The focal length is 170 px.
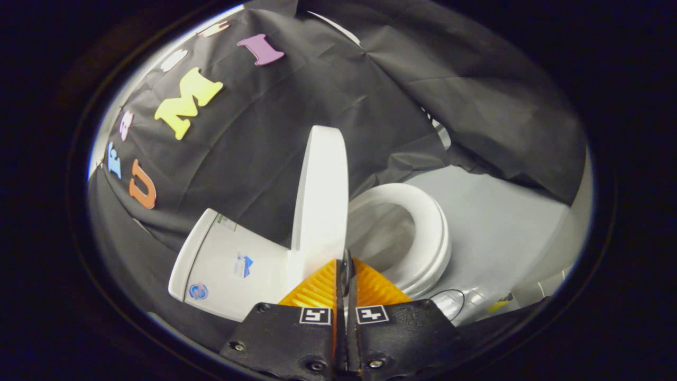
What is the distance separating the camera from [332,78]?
27.95 inches

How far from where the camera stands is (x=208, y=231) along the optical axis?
0.35m

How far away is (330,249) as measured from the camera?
13.5cm

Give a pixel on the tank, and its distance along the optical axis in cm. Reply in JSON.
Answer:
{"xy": [227, 264], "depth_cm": 32.3}

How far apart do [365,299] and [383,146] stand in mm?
1046

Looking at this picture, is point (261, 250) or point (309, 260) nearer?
point (309, 260)

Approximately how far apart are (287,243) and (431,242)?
1.13 metres

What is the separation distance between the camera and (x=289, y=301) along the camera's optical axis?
77 millimetres

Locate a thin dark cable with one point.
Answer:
[464,300]

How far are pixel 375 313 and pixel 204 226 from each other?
0.50 metres

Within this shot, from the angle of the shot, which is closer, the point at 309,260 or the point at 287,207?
the point at 309,260

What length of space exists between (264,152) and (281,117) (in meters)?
0.24

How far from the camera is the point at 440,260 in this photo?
250mm

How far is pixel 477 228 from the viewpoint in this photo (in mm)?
536

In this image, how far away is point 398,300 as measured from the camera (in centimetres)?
7.5

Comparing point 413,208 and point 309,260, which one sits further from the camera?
point 413,208

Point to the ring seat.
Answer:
[431,233]

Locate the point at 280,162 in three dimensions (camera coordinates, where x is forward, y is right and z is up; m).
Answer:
(0.898, -0.355, 0.197)

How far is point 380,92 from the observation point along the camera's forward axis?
2.583ft

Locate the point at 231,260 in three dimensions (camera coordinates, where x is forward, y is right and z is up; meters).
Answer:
(0.345, -0.296, -0.207)
